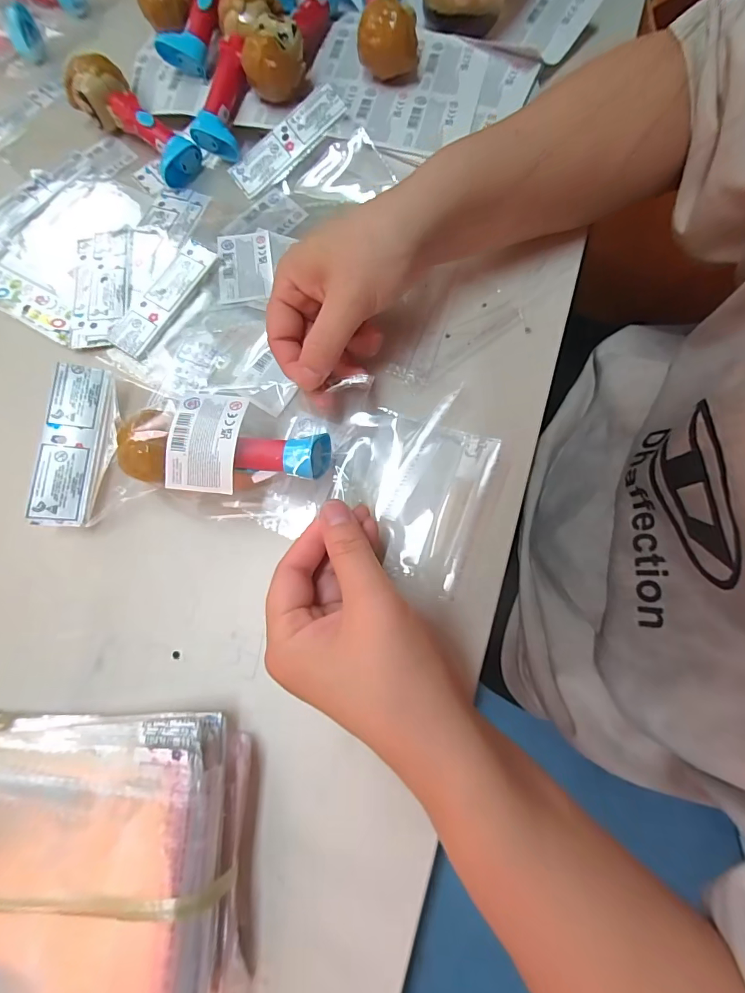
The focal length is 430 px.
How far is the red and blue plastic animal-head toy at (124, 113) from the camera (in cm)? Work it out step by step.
Opposite edges: (67, 64), (199, 174)
Actual size ≈ 13.9 cm
Apparent size = √((199 - 67)² + (174 - 64)²) = 172 px
Depth = focal length × actual size / apparent size = 430 × 13.9 / 172 = 34.8 cm
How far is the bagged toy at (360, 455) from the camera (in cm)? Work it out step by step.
Opposite edges: (43, 428), (478, 506)
Actual size ≈ 27.1 cm
Apparent size = √((478 - 43)² + (506 - 428)²) = 442 px
Depth = focal length × actual size / apparent size = 430 × 27.1 / 442 = 26.4 cm
